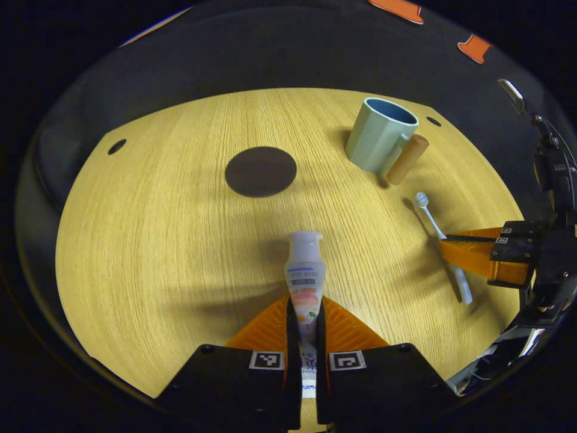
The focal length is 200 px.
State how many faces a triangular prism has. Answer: Five faces
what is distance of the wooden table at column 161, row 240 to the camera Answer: 0.202 m
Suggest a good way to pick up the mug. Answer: Grip it by its handle.
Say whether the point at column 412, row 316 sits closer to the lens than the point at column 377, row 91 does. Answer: yes
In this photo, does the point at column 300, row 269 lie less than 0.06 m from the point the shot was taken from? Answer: no
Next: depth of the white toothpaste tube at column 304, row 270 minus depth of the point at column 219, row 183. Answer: -0.117 m
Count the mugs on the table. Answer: There is one mug on the table.
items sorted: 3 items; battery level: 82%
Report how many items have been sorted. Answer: 3 items have been sorted.
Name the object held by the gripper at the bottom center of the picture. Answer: It is a white tube that looks like toothpaste.
